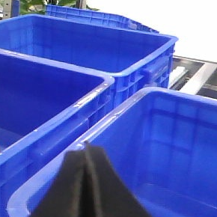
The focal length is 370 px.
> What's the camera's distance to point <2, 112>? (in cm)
I'd say 64.4cm.
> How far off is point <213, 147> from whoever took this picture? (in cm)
Looks like 48.4cm.
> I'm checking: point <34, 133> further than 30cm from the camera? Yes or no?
yes
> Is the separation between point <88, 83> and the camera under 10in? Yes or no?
no
